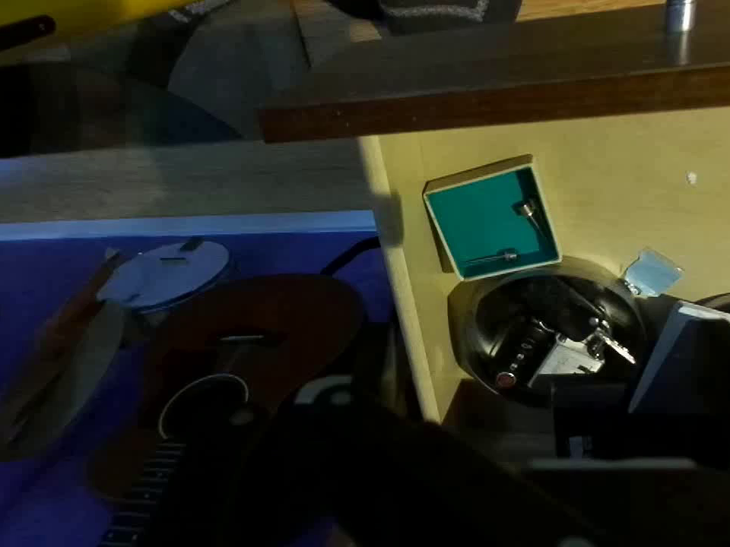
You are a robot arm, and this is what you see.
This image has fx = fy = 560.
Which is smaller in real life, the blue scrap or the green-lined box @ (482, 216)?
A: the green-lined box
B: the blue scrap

B

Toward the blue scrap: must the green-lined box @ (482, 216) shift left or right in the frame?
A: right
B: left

A

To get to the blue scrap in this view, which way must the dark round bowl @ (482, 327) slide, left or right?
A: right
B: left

A

